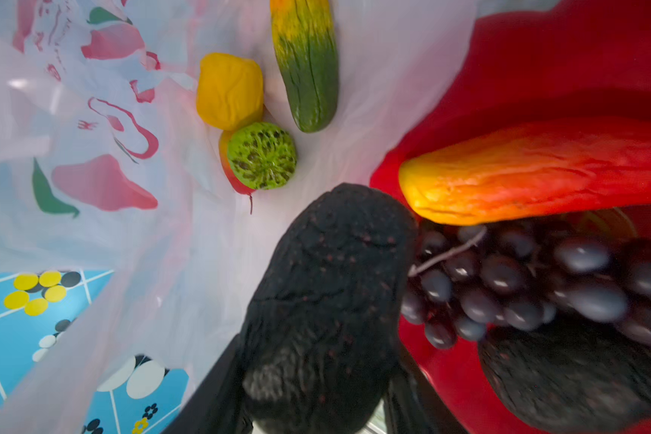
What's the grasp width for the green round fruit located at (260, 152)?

about 0.068m

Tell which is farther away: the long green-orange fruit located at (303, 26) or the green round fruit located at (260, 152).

the green round fruit

